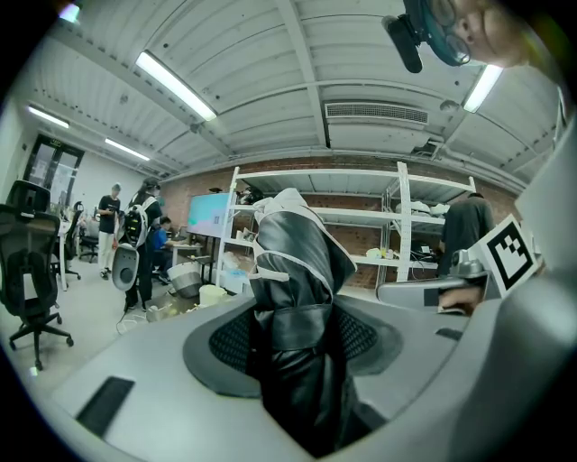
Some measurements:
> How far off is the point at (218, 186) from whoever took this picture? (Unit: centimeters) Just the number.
262.9
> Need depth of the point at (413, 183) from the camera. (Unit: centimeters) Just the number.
110.9
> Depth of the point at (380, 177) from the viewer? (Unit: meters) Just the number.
1.191
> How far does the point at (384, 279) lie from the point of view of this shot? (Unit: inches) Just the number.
57.1
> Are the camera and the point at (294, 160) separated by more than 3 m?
No
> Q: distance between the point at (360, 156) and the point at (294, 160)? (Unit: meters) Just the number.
1.070
